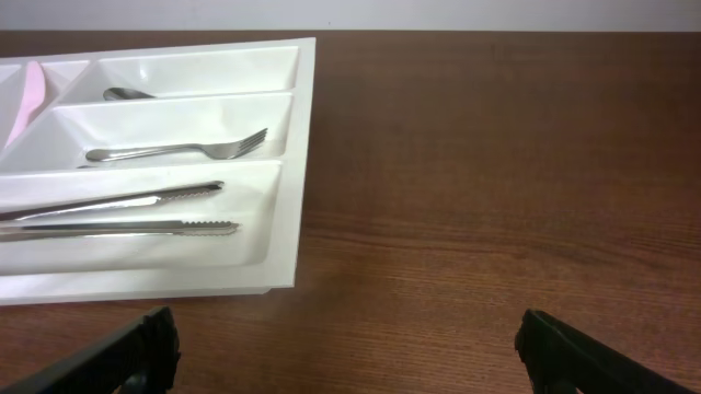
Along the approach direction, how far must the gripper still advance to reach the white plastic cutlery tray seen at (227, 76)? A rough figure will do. Approx. 38 cm
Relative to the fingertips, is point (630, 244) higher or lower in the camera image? Higher
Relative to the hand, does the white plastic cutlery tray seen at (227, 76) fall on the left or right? Left
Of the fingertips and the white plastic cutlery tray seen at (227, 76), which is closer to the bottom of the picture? The fingertips
